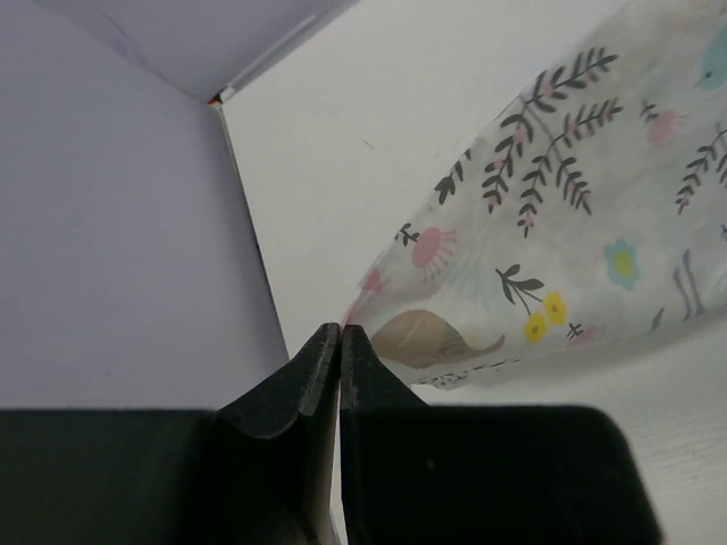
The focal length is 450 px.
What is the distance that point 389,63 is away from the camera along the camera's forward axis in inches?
21.18

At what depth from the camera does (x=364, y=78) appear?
553 millimetres

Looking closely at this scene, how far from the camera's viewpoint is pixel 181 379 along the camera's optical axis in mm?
450

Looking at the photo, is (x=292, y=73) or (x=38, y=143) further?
(x=292, y=73)

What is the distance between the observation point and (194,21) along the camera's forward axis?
0.56m

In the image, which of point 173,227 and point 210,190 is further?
point 210,190

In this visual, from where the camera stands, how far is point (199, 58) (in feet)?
2.00

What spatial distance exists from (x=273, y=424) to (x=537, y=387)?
16.09 inches

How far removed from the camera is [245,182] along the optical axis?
63.0cm

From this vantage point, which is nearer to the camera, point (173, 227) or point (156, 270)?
point (156, 270)

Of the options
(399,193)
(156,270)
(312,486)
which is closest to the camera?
(312,486)

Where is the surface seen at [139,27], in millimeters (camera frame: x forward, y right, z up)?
(537, -269, 309)

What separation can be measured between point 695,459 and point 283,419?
426 mm

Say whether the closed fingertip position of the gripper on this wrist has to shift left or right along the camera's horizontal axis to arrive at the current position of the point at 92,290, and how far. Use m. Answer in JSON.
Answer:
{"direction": "left", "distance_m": 0.238}

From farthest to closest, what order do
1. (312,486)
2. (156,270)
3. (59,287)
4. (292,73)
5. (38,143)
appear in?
(292,73)
(156,270)
(38,143)
(59,287)
(312,486)

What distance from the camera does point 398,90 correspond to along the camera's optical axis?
528mm

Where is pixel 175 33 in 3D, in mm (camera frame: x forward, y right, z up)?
(561, -234, 315)

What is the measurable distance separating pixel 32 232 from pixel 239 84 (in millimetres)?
394

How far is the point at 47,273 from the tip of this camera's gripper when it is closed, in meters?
0.34

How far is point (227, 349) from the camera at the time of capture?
1.733ft

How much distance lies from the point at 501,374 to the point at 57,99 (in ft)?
1.73

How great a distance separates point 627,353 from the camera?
38.9 cm

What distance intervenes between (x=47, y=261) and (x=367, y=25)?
1.486 ft

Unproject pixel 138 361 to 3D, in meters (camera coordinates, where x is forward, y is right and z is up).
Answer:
(0.414, -0.207, -0.077)

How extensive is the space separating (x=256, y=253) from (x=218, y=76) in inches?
10.93

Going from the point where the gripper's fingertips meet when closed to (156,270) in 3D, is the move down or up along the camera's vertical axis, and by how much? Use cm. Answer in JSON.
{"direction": "up", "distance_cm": 2.7}

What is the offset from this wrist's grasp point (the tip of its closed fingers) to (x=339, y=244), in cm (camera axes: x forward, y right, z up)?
(39.4, -1.9, 6.0)
